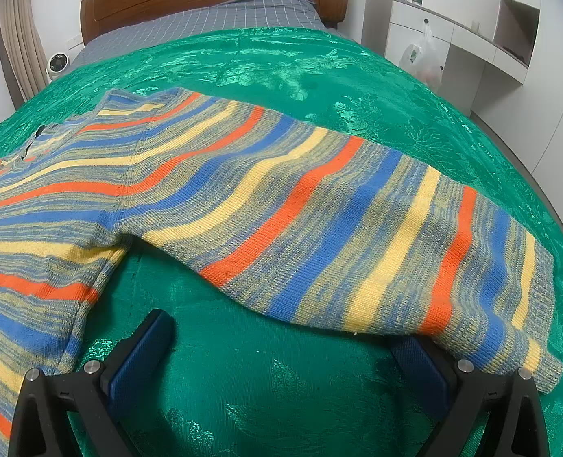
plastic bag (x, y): (420, 54)
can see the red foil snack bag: N
